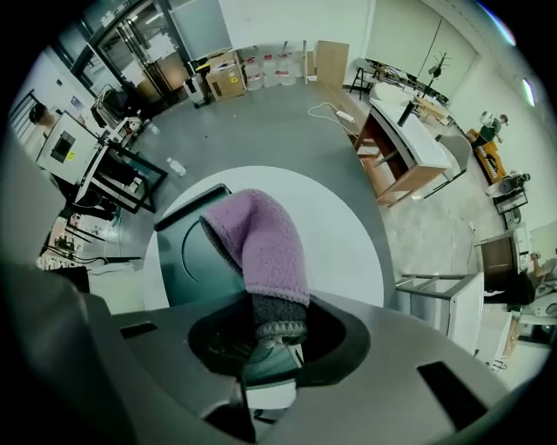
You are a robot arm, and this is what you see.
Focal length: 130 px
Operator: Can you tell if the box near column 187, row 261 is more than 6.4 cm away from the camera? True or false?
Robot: True
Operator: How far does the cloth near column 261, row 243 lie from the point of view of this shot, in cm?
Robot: 8 cm
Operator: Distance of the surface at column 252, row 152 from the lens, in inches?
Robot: 43 in
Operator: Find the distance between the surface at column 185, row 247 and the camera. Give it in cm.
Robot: 15 cm
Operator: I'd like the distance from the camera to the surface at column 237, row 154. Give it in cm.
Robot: 112 cm
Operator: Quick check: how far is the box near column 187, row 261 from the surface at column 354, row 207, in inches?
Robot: 39 in
